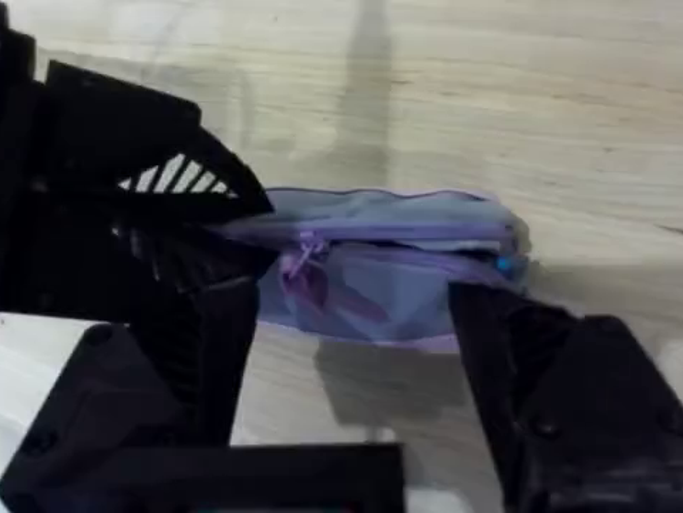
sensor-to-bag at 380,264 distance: 0.22 m.
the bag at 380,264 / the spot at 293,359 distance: 0.12 m.
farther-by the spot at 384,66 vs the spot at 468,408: 0.04 m.
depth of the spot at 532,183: 0.27 m.
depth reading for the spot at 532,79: 0.28 m.
